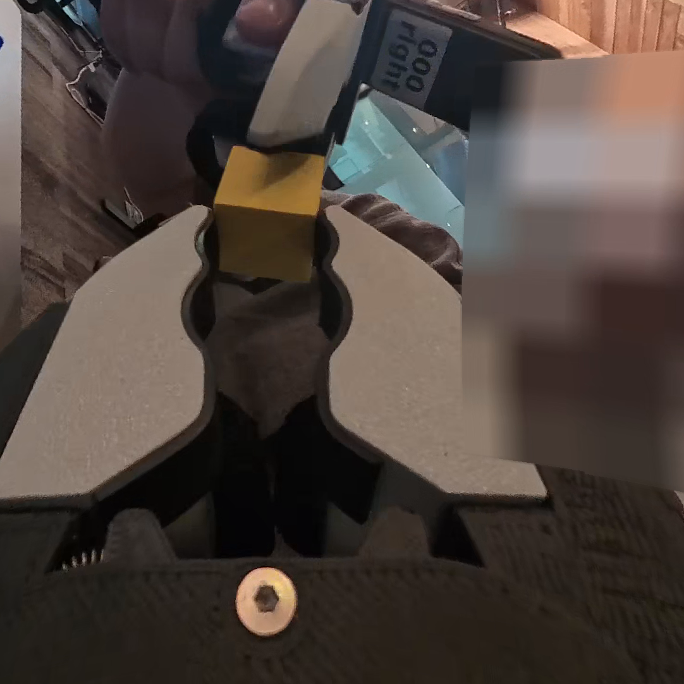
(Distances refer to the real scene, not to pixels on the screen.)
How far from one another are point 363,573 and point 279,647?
0.035ft

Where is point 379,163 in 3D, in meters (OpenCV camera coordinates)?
(0.333, -1.683, 4.535)

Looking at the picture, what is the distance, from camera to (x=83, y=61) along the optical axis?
118.44 inches

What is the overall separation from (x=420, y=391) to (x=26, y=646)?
56mm

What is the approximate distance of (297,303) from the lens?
1.369ft

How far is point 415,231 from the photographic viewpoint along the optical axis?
1.353ft

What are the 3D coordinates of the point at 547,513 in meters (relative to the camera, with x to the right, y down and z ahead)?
(0.024, 0.019, 0.070)

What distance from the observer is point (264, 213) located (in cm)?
11.6

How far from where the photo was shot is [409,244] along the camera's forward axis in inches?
15.96

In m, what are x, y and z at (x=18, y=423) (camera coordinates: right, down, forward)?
(-0.045, 0.011, 0.069)

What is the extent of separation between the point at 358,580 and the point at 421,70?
0.228 m

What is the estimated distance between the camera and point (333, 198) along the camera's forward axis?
442 millimetres

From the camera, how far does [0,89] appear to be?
47.7cm

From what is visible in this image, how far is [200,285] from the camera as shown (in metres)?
0.096

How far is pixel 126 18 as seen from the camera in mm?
151
